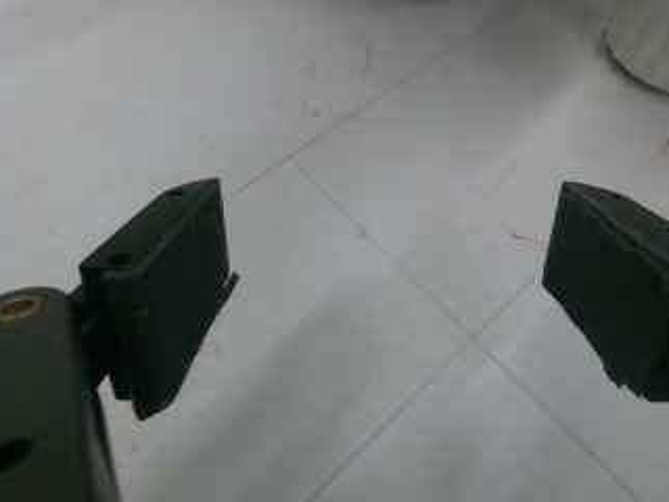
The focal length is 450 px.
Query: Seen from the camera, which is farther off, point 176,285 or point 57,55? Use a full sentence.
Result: In terms of distance to the camera, between point 176,285 and point 57,55 the larger belongs to point 57,55.
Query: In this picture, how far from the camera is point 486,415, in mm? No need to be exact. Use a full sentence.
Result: Along the camera's viewing axis, point 486,415 is 129 millimeters out.
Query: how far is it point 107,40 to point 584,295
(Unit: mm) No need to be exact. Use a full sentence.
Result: The estimated distance from point 584,295 to point 107,40 is 215 millimeters.
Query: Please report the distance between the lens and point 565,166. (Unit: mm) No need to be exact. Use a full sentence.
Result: Point 565,166 lies at roughly 169 millimeters from the camera.
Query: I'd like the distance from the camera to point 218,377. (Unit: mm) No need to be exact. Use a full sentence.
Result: In this image, the depth of point 218,377 is roughly 135 millimeters.
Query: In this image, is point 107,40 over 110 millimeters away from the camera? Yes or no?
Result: Yes.
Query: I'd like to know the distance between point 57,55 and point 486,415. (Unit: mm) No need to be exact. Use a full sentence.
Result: The direct distance between point 57,55 and point 486,415 works out to 221 millimeters.
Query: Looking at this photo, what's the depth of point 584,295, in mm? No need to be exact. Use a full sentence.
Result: Looking through the camera, point 584,295 is about 90 millimeters away.
